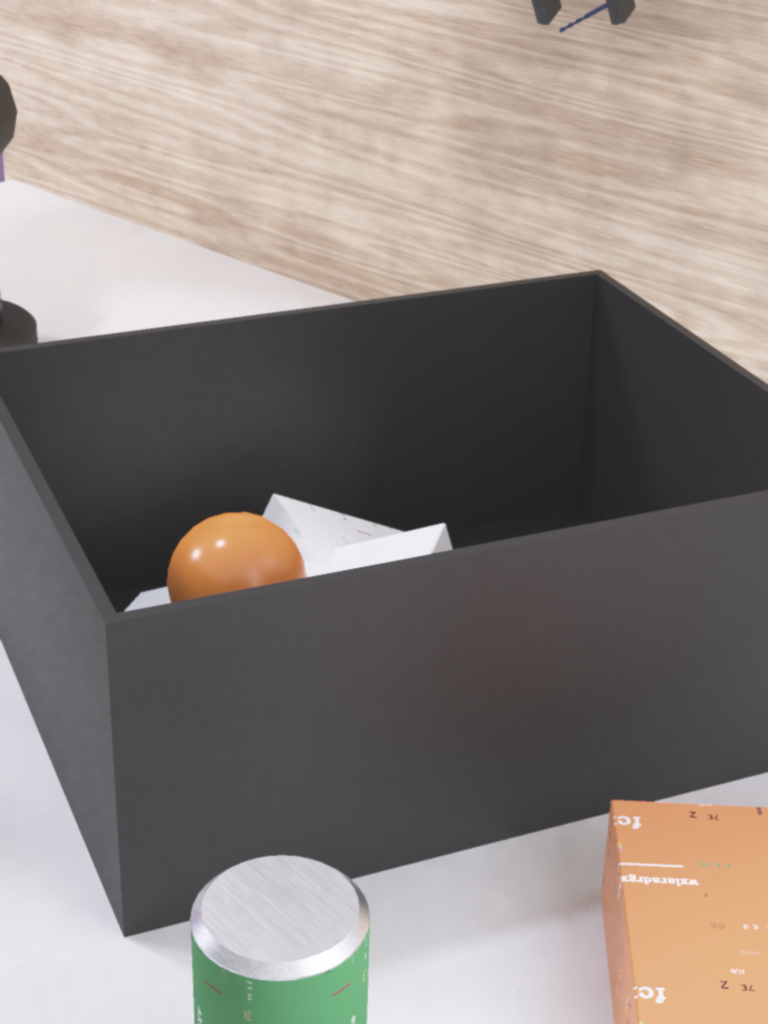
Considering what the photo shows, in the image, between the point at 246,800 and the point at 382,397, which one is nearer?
the point at 246,800

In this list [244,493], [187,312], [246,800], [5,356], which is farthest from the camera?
[187,312]

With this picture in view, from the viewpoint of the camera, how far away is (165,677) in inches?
29.16

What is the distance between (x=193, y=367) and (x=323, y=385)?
0.085 metres

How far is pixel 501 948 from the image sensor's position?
0.798 meters

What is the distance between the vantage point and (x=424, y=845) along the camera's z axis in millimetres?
846

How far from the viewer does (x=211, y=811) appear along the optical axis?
78.4 cm

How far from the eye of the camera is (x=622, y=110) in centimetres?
125.1

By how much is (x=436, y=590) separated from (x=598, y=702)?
4.83 inches

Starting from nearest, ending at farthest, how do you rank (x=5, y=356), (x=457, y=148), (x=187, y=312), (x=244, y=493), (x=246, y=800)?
1. (x=246, y=800)
2. (x=5, y=356)
3. (x=244, y=493)
4. (x=457, y=148)
5. (x=187, y=312)

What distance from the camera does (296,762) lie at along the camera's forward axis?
79.1cm

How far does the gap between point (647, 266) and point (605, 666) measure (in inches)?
20.45

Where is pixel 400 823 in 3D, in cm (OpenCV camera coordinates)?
(0.8, 14.9, 83.3)

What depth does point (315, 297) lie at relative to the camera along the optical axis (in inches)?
59.32

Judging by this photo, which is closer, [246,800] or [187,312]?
[246,800]

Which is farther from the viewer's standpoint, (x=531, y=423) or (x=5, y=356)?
(x=531, y=423)

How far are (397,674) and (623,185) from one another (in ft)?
1.966

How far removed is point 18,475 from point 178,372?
17.4 cm

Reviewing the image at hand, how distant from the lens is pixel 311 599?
0.752 metres

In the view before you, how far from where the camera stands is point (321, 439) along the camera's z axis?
3.503ft

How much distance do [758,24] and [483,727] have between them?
576mm

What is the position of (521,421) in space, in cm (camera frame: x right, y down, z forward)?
(8.9, -5.8, 112.1)

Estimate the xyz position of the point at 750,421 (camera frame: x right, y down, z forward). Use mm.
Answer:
(202, -50, 959)
